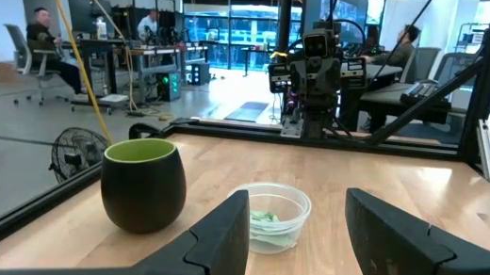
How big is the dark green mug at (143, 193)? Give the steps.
Physical size ≈ 12.4 cm
Edges: (138, 140), (148, 231)
Size in the image = √((148 - 138)² + (231 - 140)²) = 92 px
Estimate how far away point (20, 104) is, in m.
4.494
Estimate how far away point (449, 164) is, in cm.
71.2
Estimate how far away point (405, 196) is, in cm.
54.3
